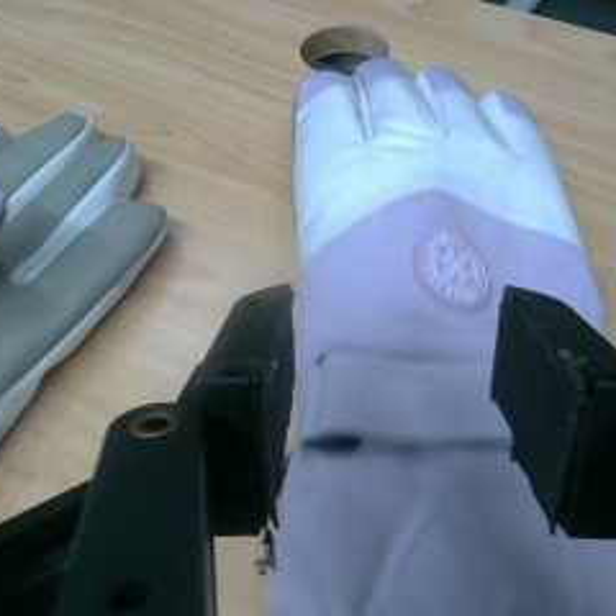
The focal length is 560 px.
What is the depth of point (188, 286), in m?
0.22
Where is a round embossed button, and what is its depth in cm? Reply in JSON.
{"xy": [447, 263], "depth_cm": 18.3}
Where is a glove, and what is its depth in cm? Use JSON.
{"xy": [435, 211], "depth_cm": 19.3}
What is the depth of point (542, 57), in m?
0.31
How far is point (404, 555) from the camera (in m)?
0.14
